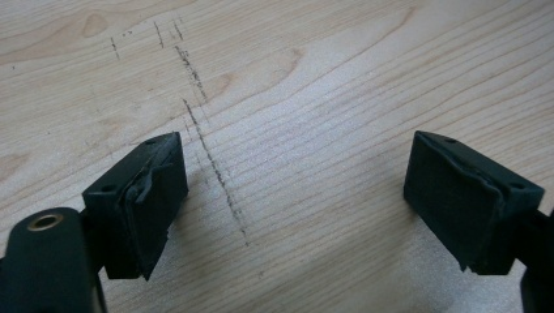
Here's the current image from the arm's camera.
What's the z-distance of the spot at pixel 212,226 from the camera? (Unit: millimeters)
98 mm.
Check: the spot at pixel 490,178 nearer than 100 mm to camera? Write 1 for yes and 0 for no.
1
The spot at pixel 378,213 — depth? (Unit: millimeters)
100 mm.
